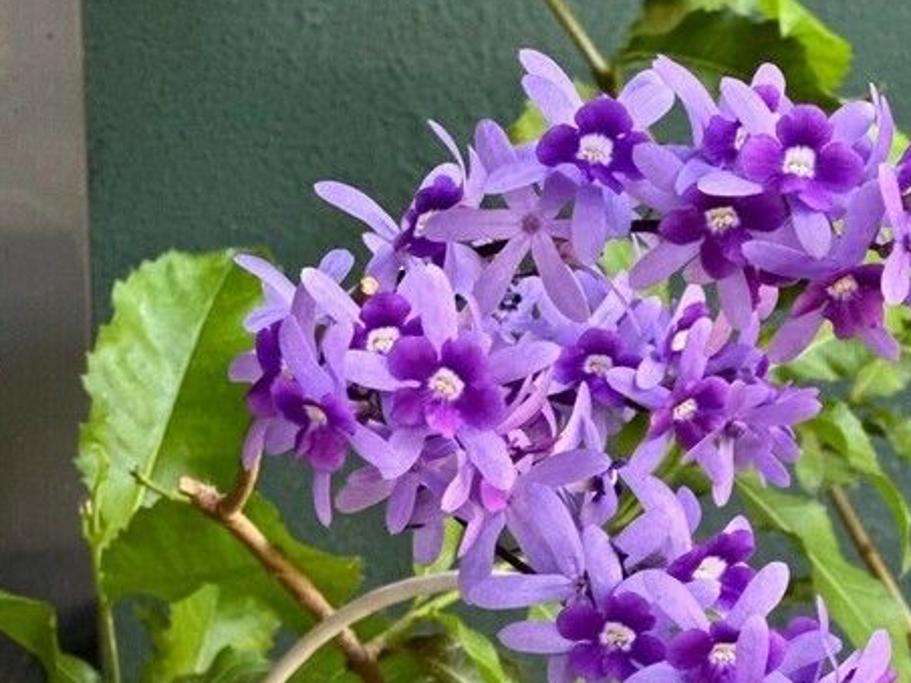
Question: Estimate the true distance between the spot at [49, 553] and the green leaf seen at [164, 383]. Give it in centimeters. Digits only.
Answer: 9.9

Question: Is the gap between the camera and the flower cluster seen at [631, 397] smaller than 100 centimeters?
Answer: Yes

Question: Depth estimate for the green leaf seen at [164, 383], please. Give it in centimeters. Digits only.
Answer: 83.4

Question: Range to the spot at [502, 387] in centimeters? Digits only.
Answer: 58.8

